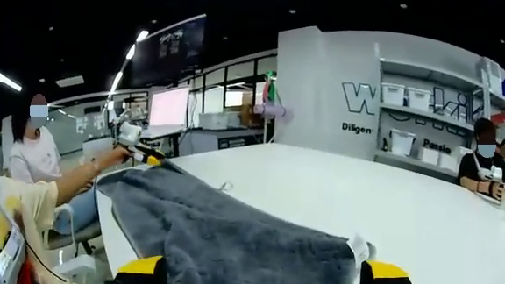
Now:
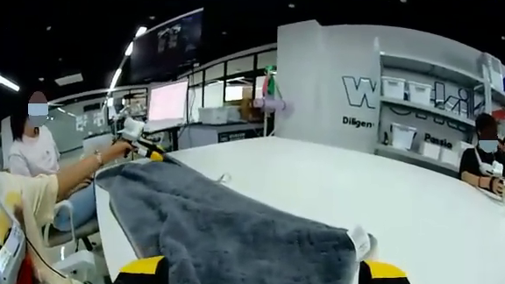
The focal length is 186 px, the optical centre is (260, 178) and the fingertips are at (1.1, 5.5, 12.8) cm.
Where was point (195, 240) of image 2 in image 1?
[200, 249]
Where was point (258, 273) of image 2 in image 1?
[261, 281]
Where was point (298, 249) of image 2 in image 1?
[300, 258]
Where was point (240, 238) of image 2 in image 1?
[244, 247]
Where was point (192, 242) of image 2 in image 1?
[196, 250]
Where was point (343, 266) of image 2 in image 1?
[343, 274]
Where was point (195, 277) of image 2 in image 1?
out of view
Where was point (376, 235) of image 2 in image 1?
[374, 243]
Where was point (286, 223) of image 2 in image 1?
[288, 232]
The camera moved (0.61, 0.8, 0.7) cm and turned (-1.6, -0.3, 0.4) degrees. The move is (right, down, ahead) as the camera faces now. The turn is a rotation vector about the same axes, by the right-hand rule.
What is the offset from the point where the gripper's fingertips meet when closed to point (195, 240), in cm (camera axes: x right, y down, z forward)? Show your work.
Match in image 1: (200, 249)
Lens distortion: small
With the camera's turn undone = (200, 249) rotated by (1.6, 0.3, -0.4) degrees = (202, 243)
Shift in x = 202 - 195 = 7 px, too small to triangulate
Depth by eye ≈ 23.3 cm
Right of the camera ≈ -8.8 cm
Down from the camera ≈ 8.5 cm
From the fingertips = (right, down, depth) - fingertips = (-8.8, 8.5, 23.3) - (1.1, 5.5, 12.8) = (-9.9, 3.0, 10.5) cm
Between the fingers? no
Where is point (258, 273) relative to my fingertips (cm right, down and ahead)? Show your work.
Match in image 1: (261, 281)
Lens distortion: too large to triangulate
Depth by eye ≈ 19.5 cm
Right of the camera ≈ -0.2 cm
Down from the camera ≈ 10.9 cm
From the fingertips = (right, down, depth) - fingertips = (-0.2, 10.9, 19.5) - (1.1, 5.5, 12.8) = (-1.3, 5.4, 6.7) cm
Between the fingers? no
